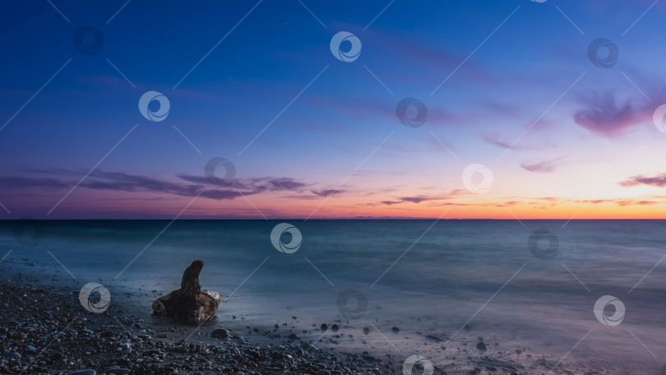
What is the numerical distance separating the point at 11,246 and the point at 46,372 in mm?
35638

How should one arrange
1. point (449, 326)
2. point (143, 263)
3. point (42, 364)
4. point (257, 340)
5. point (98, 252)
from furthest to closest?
point (98, 252)
point (143, 263)
point (449, 326)
point (257, 340)
point (42, 364)

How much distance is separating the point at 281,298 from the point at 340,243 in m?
36.2

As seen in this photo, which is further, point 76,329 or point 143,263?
point 143,263

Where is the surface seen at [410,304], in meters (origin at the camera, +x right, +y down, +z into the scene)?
(2.73, 4.11, 14.38)

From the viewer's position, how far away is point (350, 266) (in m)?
28.3

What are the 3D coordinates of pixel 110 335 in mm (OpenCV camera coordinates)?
(-4262, 2844, 7844)

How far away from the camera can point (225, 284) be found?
57.6 ft

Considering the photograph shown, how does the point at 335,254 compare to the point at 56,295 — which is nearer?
the point at 56,295

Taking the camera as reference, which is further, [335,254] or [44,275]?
[335,254]

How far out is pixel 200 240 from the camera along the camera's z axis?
2149 inches

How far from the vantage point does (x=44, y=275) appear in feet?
56.4

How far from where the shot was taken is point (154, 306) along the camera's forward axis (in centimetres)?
1025

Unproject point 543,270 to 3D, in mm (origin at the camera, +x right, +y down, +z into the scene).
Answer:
(13145, 5151, 25516)

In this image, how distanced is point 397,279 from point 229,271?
9301 millimetres

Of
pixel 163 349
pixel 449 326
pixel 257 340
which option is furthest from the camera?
pixel 449 326

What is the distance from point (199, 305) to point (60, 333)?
9.60 ft

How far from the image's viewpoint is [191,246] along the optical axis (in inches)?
1695

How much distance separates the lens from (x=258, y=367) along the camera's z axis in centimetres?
688

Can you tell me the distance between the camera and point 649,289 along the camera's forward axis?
62.2 ft

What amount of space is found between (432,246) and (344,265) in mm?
19023

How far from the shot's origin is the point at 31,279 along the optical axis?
15.6 metres

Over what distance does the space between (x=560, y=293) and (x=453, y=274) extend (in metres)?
6.86
